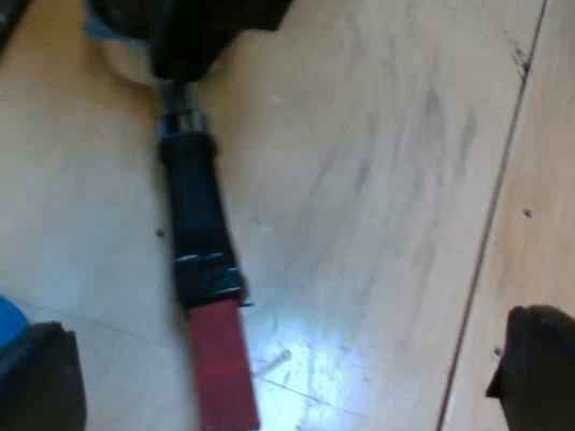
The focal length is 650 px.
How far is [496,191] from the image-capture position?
321 millimetres

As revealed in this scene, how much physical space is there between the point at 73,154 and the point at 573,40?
26.7 cm

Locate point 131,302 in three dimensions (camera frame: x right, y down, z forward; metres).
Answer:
(-0.069, 0.038, 0.286)

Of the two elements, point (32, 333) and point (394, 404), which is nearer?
point (32, 333)

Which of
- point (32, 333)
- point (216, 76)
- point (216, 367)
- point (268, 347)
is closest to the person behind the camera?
point (32, 333)

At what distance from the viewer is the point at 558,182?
0.33 meters

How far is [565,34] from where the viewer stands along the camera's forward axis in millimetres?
357

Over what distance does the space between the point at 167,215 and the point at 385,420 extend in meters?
0.13

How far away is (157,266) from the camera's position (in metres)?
0.29

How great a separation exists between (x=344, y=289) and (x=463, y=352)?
5.9 centimetres

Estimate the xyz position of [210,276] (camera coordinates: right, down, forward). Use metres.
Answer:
(-0.031, 0.025, 0.260)

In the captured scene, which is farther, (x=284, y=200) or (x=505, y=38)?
(x=505, y=38)

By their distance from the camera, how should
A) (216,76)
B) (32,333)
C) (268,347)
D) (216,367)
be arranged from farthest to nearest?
(216,76)
(268,347)
(216,367)
(32,333)

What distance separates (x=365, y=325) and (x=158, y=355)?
92 millimetres

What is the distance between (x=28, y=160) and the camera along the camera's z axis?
0.30m

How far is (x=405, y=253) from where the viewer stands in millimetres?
306

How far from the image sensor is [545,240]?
1.031 feet

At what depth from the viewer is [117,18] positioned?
0.28 metres

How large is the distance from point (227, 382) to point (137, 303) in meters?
0.06

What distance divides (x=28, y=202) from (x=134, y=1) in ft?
0.34

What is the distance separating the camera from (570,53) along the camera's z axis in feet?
1.16

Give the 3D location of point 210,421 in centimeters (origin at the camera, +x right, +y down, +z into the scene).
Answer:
(-2.9, 7.8, 24.7)
